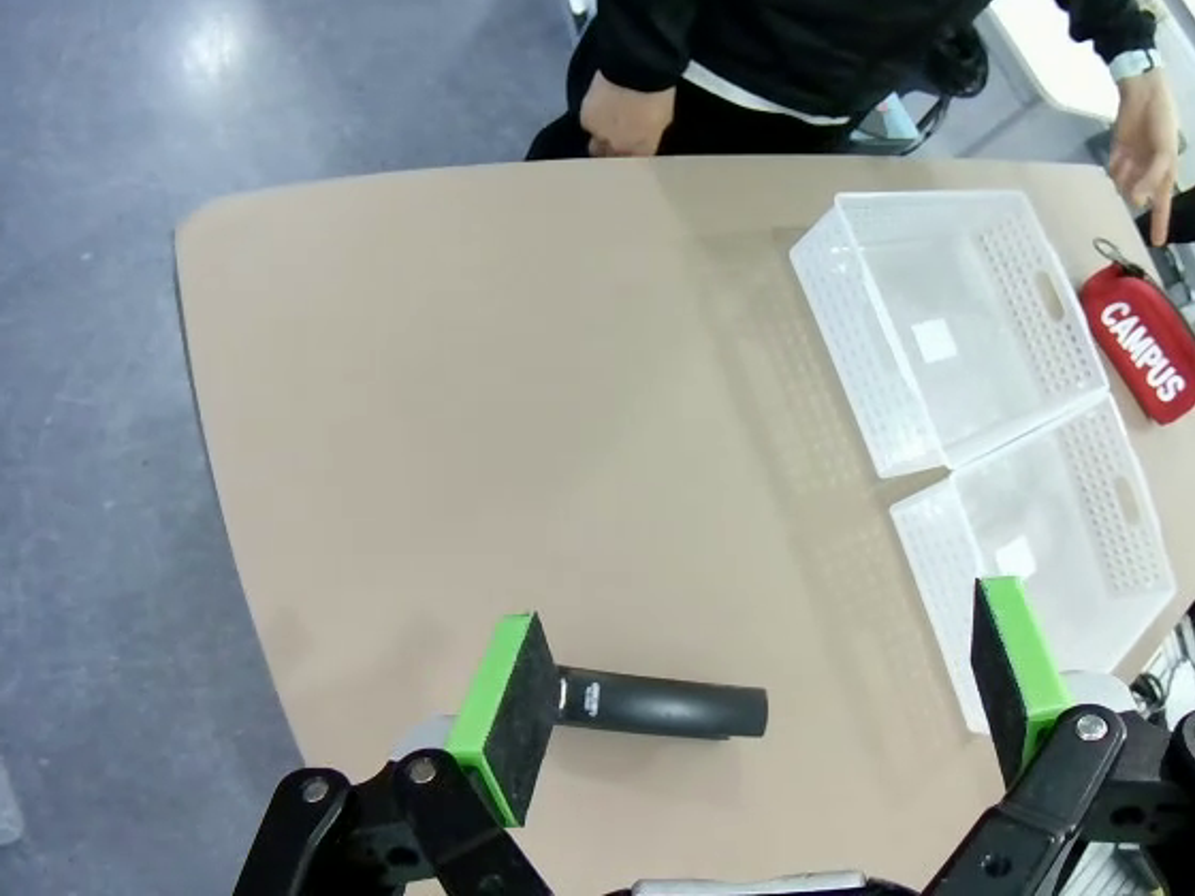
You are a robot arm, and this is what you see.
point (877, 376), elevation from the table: 4 centimeters
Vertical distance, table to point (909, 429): 5 centimeters
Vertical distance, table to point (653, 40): 4 centimeters
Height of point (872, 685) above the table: 0 centimeters
